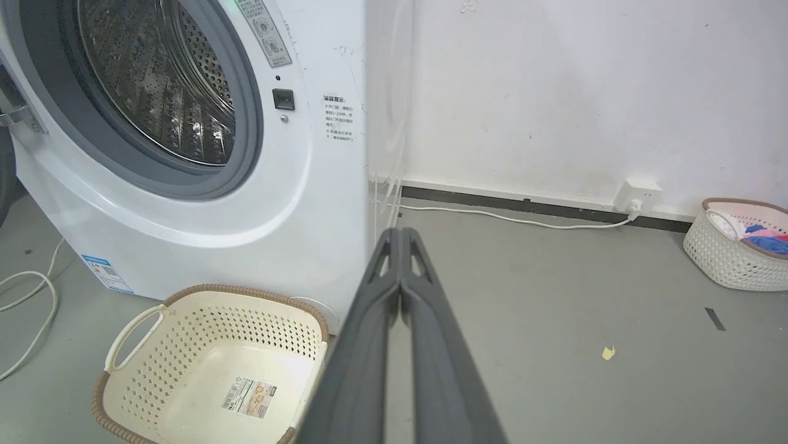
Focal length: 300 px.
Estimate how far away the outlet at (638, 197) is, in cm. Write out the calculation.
Real span ≈ 11.2 cm
Edges: (617, 194), (659, 200)
Span in pixels = √((659 - 617)² + (200 - 194)²) = 42 px
Distance = focal length · real span / span in pixels = 300 · 11.2 / 42 = 80.0 cm
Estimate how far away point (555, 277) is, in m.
0.77
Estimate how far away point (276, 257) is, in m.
0.47
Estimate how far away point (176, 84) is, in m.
0.58
